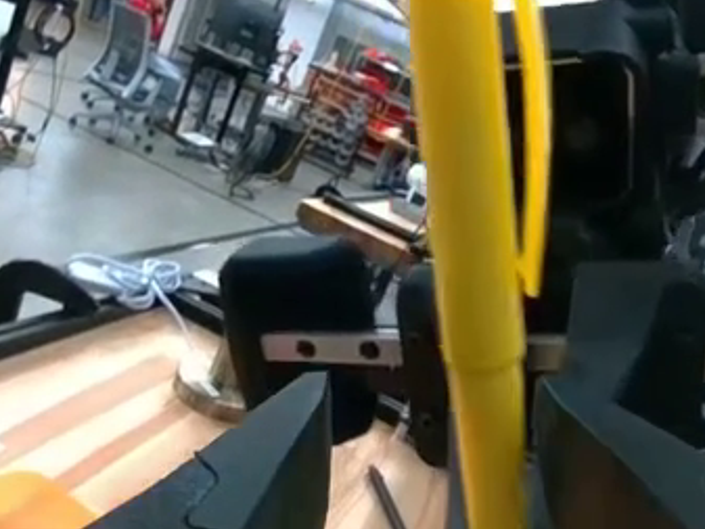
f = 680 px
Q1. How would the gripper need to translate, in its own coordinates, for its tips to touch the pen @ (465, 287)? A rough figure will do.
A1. right by 0 inches / up by 1 inch / back by 0 inches

